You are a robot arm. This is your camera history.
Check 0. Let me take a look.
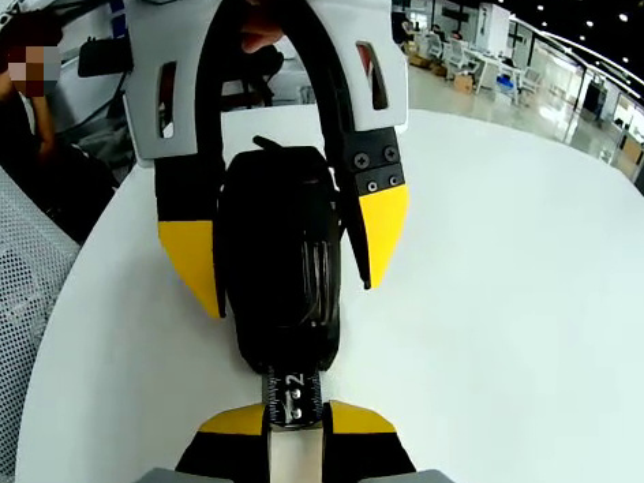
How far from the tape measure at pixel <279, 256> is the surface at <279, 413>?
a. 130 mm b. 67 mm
b. 67 mm
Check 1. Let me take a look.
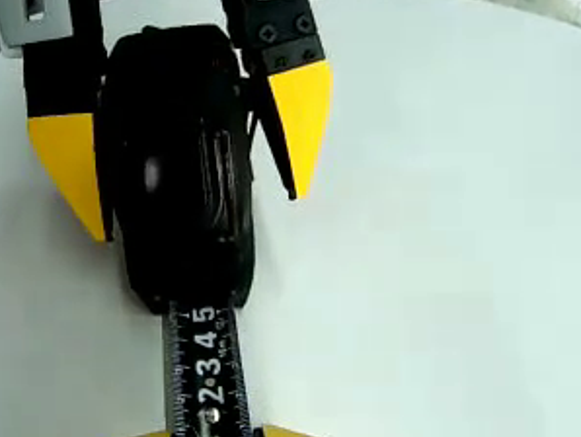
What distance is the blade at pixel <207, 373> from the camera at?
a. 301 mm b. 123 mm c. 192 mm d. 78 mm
b. 123 mm
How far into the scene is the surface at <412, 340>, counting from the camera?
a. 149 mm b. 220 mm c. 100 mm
a. 149 mm
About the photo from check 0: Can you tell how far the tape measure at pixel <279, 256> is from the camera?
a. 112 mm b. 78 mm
a. 112 mm
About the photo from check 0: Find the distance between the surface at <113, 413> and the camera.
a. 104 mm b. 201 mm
a. 104 mm
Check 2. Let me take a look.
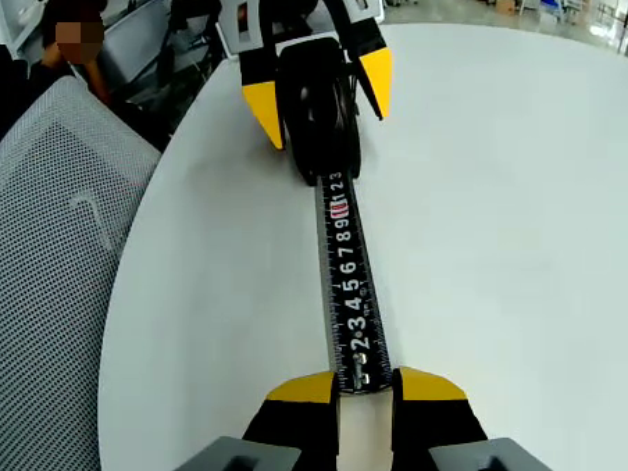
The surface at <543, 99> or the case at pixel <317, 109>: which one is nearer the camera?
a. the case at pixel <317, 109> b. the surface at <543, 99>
a. the case at pixel <317, 109>
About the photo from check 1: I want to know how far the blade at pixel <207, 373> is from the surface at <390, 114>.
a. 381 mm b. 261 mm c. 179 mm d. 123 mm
c. 179 mm
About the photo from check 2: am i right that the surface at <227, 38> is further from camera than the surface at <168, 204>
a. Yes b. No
b. No
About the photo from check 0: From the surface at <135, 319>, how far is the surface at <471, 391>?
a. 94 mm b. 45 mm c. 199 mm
c. 199 mm
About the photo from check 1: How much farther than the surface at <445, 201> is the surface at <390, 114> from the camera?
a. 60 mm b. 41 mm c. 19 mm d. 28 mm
b. 41 mm
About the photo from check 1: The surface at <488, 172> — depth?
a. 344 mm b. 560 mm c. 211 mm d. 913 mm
c. 211 mm
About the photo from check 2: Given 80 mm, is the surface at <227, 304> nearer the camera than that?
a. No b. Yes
a. No
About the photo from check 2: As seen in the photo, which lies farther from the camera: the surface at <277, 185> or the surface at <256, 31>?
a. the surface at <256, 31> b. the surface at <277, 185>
b. the surface at <277, 185>
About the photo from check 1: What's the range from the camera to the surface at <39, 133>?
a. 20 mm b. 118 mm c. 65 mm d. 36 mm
b. 118 mm
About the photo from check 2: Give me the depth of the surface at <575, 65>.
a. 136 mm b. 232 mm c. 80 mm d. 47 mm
b. 232 mm
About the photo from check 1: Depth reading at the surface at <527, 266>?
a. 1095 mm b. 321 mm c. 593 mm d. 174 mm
d. 174 mm
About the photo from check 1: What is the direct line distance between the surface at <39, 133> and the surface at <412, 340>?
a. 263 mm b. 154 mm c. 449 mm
b. 154 mm
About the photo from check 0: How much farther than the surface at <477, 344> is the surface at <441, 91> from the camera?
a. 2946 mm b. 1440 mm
a. 2946 mm
